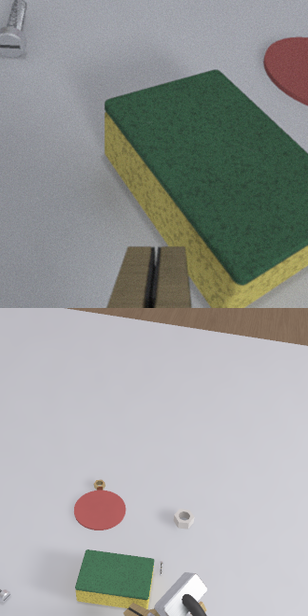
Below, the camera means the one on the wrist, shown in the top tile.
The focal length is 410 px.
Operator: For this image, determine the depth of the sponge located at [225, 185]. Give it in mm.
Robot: 176
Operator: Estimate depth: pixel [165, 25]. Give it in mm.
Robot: 342
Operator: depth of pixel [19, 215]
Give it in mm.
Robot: 205
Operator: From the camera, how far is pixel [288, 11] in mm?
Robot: 385
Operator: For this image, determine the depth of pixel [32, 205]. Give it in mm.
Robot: 209
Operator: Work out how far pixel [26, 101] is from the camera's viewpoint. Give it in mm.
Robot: 262
